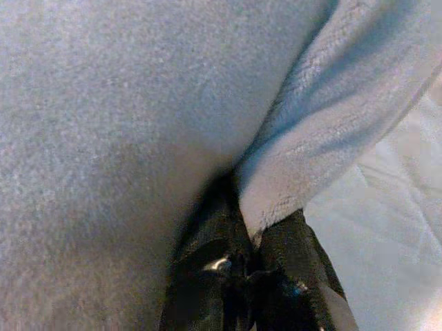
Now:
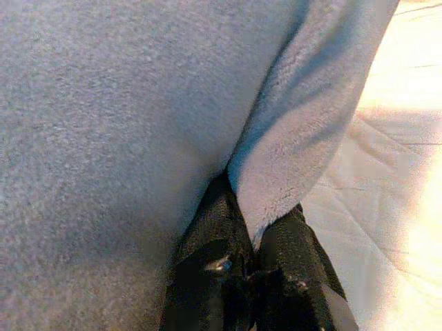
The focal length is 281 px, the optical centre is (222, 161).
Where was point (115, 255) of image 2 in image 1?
moved
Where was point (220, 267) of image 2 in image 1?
moved
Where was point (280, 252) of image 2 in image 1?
on the gripper
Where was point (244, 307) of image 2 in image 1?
on the gripper
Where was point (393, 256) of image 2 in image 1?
out of view
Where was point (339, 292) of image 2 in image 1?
on the gripper
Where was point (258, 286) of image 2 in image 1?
on the gripper
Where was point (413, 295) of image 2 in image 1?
out of view
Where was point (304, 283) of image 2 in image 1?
on the gripper
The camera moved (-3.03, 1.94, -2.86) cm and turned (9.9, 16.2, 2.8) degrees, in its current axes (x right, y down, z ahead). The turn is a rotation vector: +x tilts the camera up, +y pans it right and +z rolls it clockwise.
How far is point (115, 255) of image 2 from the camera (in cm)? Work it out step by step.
In image 1: it moved, so can't triangulate
Estimated depth ≈ 6.2 cm
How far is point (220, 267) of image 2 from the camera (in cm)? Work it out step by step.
In image 1: it moved, so can't triangulate
Estimated depth ≈ 5.9 cm
